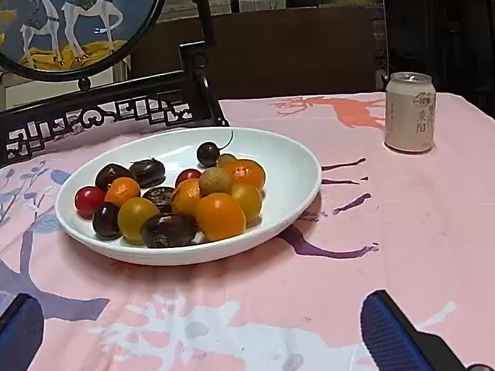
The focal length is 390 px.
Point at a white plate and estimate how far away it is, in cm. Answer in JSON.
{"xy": [291, 166], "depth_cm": 38.7}
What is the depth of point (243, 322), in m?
0.237
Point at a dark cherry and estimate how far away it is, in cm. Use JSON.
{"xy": [110, 172], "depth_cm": 36.9}
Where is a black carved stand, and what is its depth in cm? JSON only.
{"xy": [173, 98], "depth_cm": 58.0}
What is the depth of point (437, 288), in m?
0.224
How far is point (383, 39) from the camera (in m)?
1.051
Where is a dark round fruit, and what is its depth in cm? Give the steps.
Location: (163, 231)
Opposite edges: (141, 231), (196, 231)
Size in the image = 196 − 141 = 55 px
Actual size ≈ 4.1 cm
Distance from the camera = focal length × actual size / size in the image = 390 × 4.1 / 55 = 29.1 cm
